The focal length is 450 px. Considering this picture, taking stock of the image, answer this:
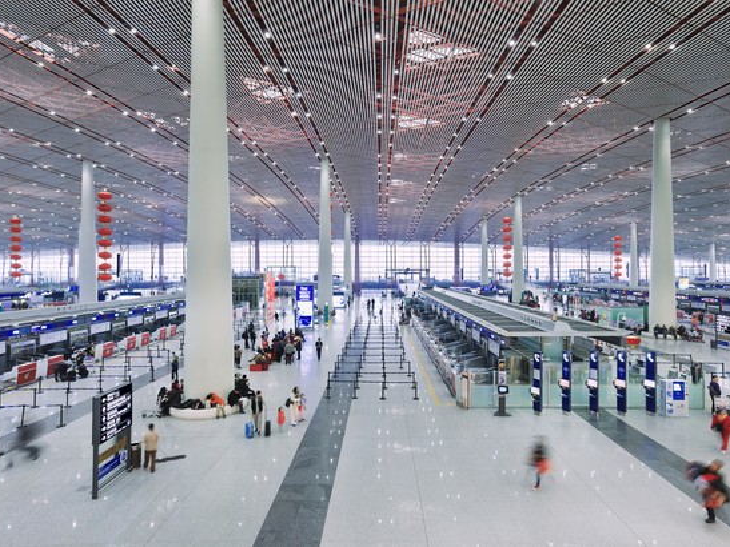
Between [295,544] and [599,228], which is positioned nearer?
[295,544]

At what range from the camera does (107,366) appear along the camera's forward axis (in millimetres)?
17421

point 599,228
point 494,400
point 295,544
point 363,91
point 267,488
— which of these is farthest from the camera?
point 599,228

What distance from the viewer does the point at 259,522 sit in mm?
5884

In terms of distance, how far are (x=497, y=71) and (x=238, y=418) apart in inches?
581

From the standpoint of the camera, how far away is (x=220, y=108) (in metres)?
11.5

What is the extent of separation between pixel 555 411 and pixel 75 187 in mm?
36733

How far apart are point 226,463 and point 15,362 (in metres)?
13.9

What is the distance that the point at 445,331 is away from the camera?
2437cm

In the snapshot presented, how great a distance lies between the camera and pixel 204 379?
36.7 ft

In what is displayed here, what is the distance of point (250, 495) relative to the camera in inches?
263

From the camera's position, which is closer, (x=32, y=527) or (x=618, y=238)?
(x=32, y=527)

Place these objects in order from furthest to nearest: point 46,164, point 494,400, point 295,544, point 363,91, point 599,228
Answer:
1. point 599,228
2. point 46,164
3. point 363,91
4. point 494,400
5. point 295,544

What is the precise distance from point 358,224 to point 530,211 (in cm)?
2309

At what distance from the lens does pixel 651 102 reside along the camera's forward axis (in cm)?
1897

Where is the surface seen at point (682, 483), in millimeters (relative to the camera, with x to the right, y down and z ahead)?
(5019, 3317, 6946)

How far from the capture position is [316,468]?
7648 millimetres

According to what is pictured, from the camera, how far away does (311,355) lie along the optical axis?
19266 millimetres

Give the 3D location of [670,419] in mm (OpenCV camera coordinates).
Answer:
(7159, 3419, 10304)

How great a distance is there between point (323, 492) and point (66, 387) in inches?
448

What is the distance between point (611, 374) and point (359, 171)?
24.5m

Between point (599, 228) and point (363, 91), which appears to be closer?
point (363, 91)

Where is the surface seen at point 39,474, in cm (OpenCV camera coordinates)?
(-537, 331, 752)
